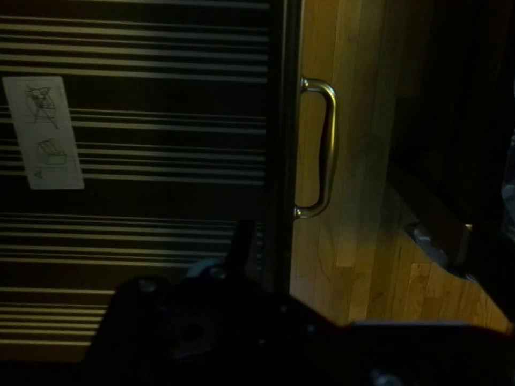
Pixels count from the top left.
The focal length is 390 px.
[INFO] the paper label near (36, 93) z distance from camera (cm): 32.3
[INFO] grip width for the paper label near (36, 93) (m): 0.049
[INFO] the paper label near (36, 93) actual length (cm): 9.6
